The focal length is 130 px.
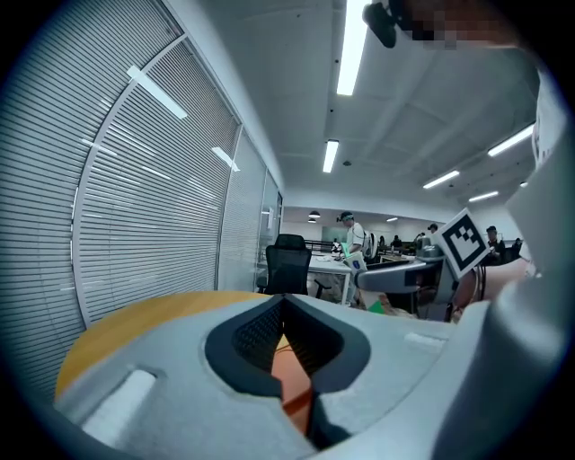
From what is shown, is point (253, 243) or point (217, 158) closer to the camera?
point (217, 158)

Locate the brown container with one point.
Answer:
[292, 382]

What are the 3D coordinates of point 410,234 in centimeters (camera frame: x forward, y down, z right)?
(482.1, 27.2, 551.2)

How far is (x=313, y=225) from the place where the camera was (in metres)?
5.06

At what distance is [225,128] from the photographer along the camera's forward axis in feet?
3.60

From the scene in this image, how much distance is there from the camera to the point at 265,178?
8.031 feet

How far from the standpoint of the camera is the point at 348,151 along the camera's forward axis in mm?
3313

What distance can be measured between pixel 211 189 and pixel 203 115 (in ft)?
2.03

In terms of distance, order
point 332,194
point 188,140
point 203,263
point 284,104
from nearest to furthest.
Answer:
point 188,140, point 203,263, point 284,104, point 332,194

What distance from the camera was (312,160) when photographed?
12.459 ft

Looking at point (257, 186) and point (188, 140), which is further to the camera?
point (257, 186)

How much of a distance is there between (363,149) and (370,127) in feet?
2.62

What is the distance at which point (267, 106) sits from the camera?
78.19 inches

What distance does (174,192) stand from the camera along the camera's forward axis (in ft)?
2.31

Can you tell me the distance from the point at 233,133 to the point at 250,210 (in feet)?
3.40

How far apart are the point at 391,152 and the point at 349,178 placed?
61.39 inches

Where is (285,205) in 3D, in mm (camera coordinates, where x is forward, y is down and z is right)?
(4487, -792, -45)

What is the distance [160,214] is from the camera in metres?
0.62
